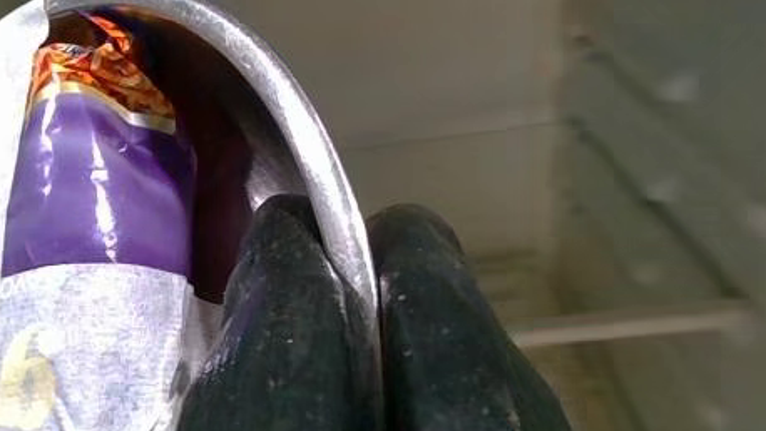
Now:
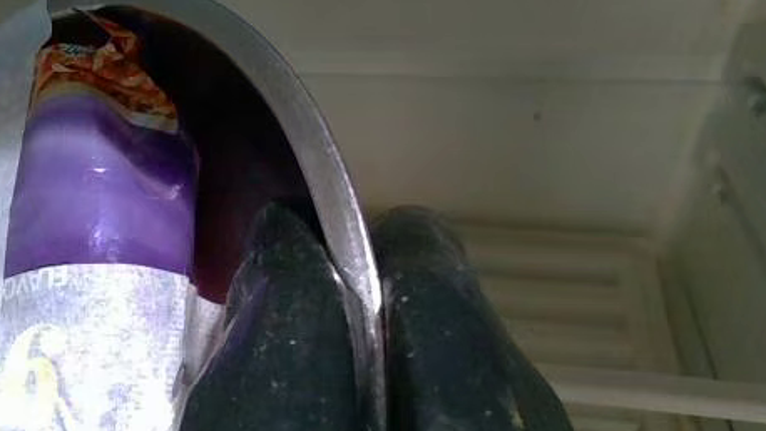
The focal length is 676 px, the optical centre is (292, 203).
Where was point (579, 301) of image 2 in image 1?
hidden
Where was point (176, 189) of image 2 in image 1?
moved
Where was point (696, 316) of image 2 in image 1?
[580, 308]
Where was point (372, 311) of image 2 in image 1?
moved
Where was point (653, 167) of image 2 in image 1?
[524, 197]
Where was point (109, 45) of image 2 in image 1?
moved
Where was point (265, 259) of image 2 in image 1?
on the gripper
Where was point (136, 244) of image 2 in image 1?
moved
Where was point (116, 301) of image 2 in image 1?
moved
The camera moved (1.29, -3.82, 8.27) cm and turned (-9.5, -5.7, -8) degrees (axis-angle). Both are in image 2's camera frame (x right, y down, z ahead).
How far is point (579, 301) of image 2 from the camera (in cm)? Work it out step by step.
Match in image 1: hidden, so can't triangulate
Depth by eye ≈ 42.2 cm
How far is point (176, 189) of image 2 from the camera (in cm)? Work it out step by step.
Match in image 1: it moved, so can't triangulate
Depth by eye ≈ 11.7 cm
